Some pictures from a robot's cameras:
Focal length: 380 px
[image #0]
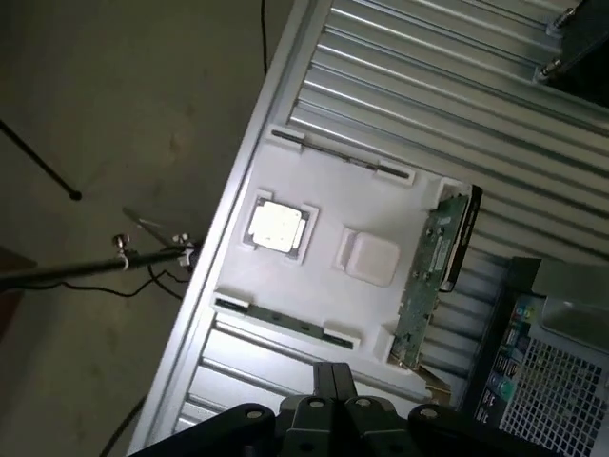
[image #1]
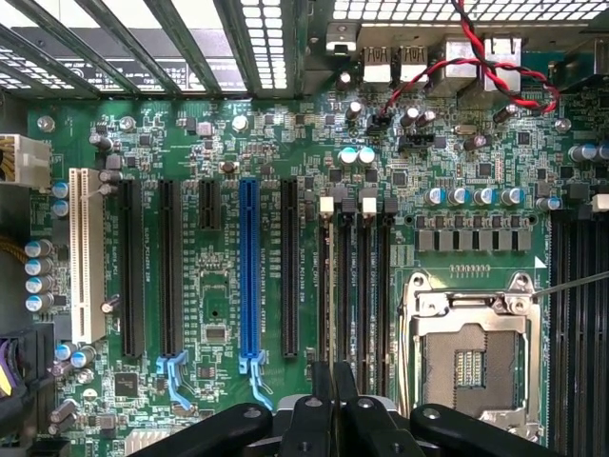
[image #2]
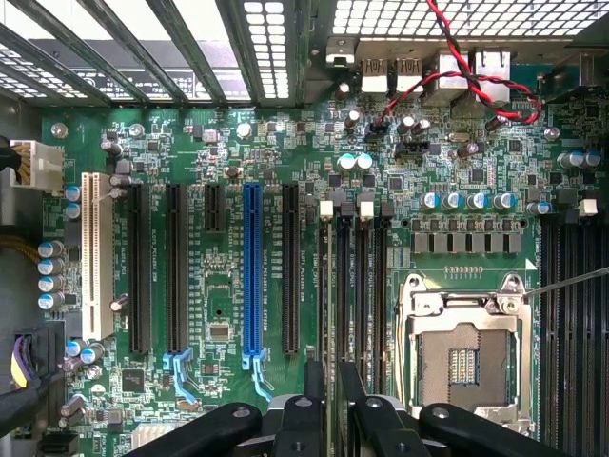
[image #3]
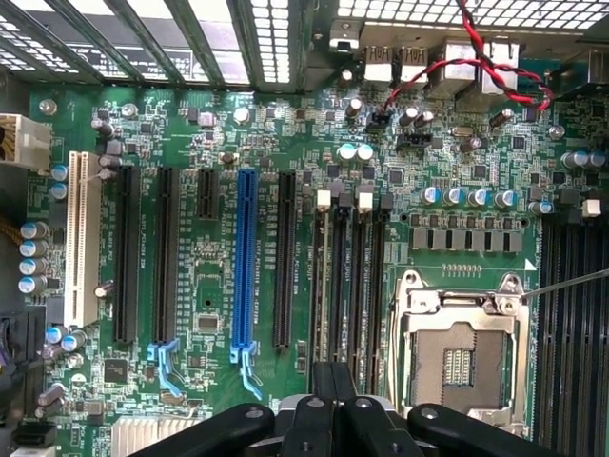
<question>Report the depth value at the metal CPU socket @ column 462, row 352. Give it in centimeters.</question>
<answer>approx. 20.1cm</answer>
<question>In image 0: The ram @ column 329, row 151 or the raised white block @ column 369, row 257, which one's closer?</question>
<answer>the raised white block</answer>
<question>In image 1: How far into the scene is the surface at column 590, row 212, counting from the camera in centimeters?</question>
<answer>approx. 18.1cm</answer>
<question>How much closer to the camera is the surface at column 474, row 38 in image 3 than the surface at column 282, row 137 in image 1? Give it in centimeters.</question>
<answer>10.3cm</answer>
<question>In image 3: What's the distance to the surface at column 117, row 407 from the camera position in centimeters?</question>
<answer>approx. 19.7cm</answer>
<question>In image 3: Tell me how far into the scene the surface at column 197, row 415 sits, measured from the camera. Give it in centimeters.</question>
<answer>approx. 19.8cm</answer>
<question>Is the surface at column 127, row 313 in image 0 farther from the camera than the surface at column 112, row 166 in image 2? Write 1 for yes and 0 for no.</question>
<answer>1</answer>
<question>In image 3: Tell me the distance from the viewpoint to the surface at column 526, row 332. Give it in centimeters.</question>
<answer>approx. 20.3cm</answer>
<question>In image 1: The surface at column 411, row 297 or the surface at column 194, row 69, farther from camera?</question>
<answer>the surface at column 411, row 297</answer>
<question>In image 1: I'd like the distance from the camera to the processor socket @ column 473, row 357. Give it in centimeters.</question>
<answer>approx. 19.9cm</answer>
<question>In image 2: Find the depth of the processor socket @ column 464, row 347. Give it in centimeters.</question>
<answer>approx. 20.7cm</answer>
